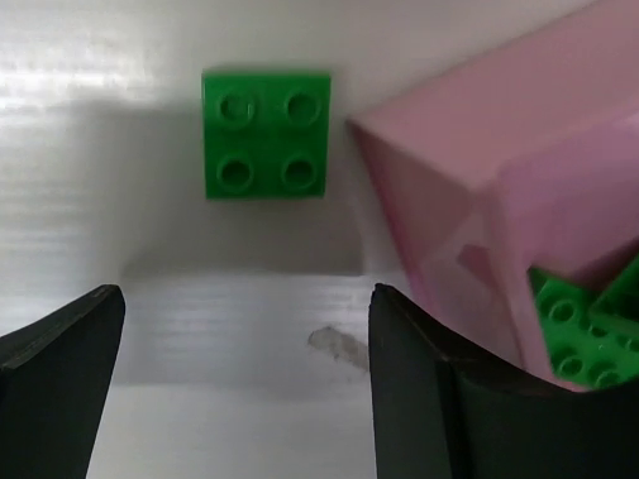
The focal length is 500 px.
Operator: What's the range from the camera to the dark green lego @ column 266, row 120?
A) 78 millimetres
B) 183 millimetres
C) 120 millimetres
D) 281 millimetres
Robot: C
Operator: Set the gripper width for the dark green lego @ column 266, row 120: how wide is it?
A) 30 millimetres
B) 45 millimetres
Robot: A
